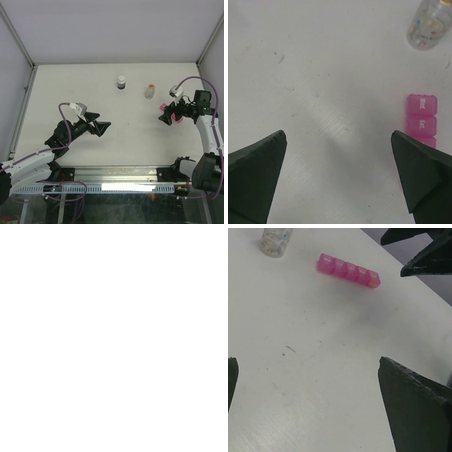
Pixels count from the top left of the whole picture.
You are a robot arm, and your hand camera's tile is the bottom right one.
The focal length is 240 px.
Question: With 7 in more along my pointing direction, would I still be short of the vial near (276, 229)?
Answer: yes

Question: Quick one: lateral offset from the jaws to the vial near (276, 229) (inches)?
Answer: 2.2 in to the left

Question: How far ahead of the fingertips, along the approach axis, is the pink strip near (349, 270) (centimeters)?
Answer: approx. 34.9 cm

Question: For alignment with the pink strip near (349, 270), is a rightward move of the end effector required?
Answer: yes

